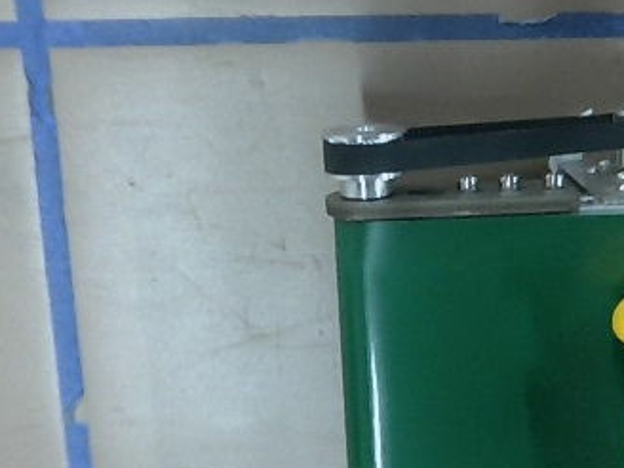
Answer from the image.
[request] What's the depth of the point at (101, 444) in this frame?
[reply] 38.8 cm
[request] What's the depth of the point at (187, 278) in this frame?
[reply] 36.5 cm
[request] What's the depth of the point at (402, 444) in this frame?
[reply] 30.0 cm
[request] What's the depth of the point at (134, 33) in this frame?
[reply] 33.9 cm
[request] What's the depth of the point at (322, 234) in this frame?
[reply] 35.6 cm
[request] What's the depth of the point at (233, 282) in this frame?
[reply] 36.4 cm
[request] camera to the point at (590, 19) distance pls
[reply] 32.7 cm
